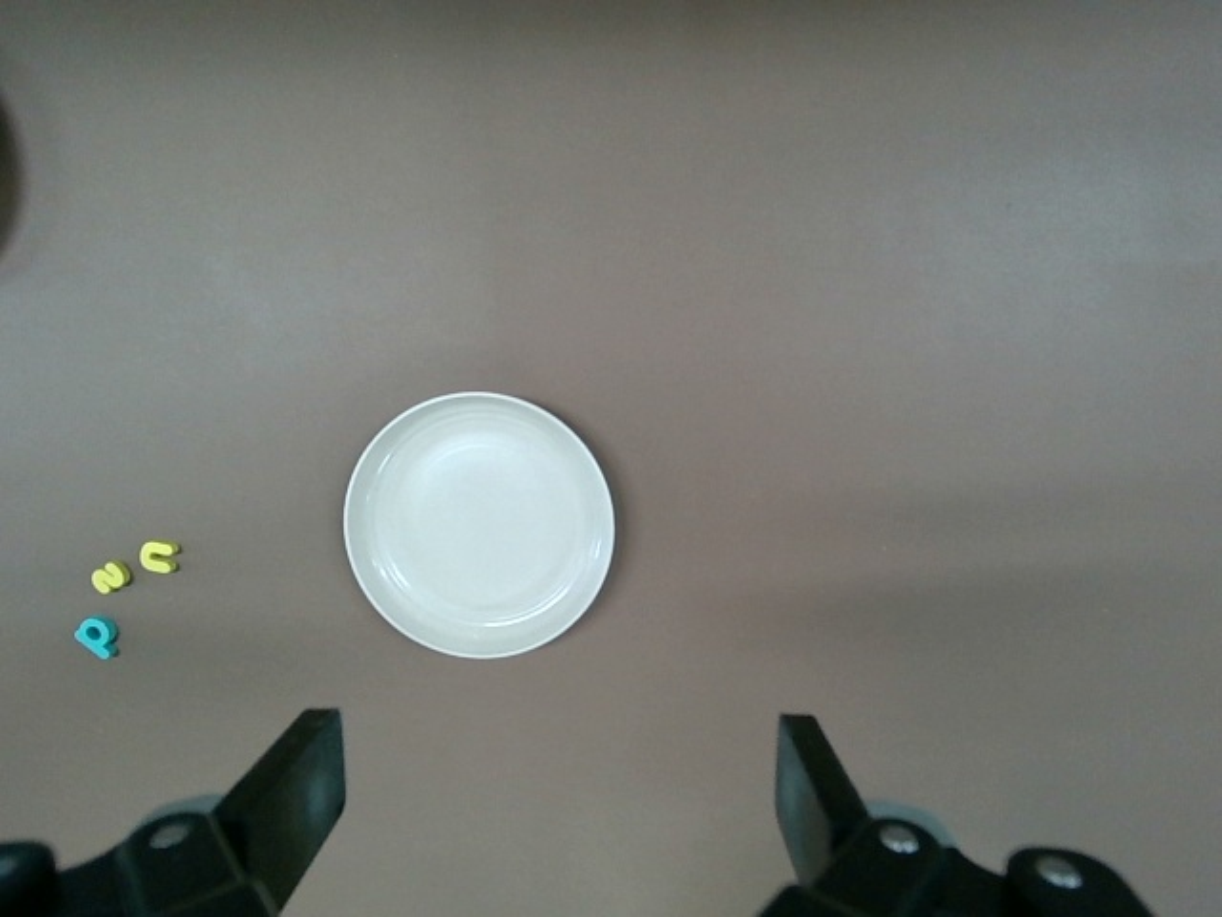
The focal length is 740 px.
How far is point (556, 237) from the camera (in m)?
0.534
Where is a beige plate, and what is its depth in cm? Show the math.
Location: (480, 526)
Endpoints: (344, 525), (615, 525)
Size in pixels = 615 - 344 = 271 px
True size ~ 19.9 cm
Distance = focal length * true size / size in pixels = 740 * 19.9 / 271 = 54.3 cm
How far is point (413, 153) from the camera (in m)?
0.528
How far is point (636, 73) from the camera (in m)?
0.519
